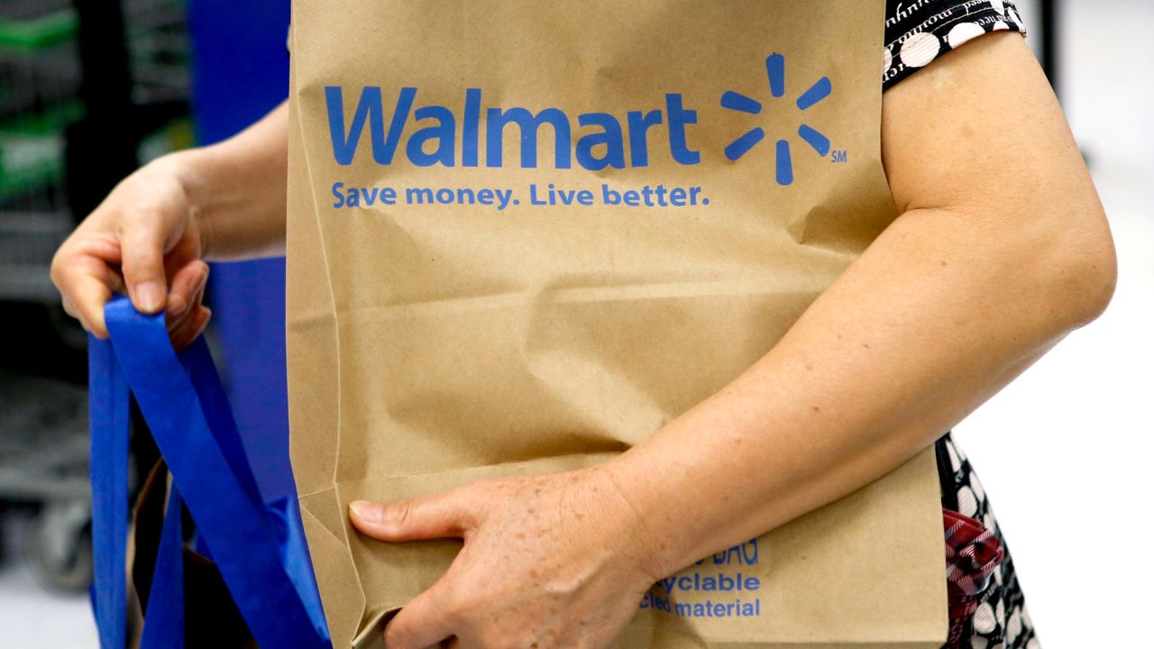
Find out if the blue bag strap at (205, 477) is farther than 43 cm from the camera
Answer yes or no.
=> Yes.
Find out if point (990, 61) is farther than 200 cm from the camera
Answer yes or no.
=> No.
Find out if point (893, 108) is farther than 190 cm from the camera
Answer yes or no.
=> No.
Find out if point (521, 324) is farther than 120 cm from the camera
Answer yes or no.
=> No.
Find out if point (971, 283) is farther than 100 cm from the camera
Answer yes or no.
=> No.
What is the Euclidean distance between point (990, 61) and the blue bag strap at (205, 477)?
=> 48.9 cm.
